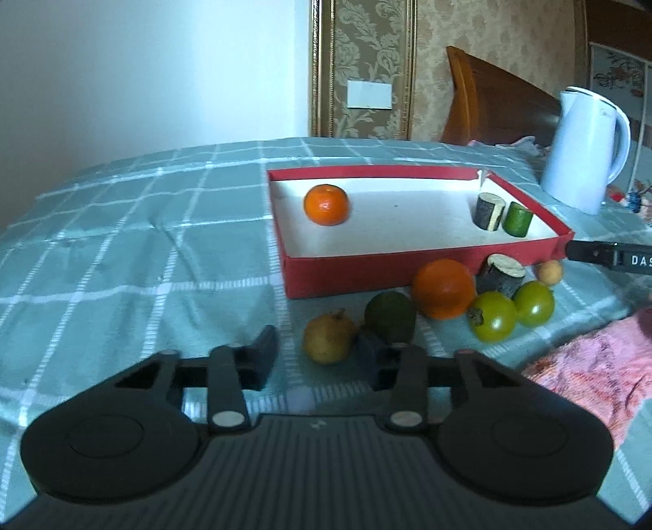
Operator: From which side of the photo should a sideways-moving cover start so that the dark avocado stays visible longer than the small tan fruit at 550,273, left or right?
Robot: right
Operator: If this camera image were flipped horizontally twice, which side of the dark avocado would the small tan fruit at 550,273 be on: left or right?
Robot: right
